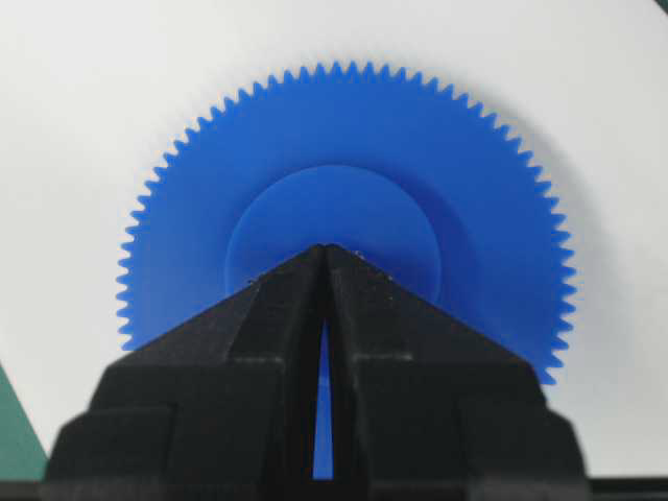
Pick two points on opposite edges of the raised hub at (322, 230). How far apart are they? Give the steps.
Actual size ≈ 5.0 cm
Edges: (236, 226), (437, 236)
Size in pixels = √((437 − 236)² + (236 − 226)²) = 201 px
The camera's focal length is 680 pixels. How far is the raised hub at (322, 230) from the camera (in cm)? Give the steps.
Distance = focal length × actual size ÷ size in pixels = 680 × 5.0 ÷ 201 = 16.9 cm
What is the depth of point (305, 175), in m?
0.17
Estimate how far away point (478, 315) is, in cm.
16.9
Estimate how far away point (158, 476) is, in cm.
6.3
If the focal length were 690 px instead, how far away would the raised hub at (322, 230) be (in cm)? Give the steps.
Distance = focal length × actual size ÷ size in pixels = 690 × 5.0 ÷ 201 = 17.2 cm
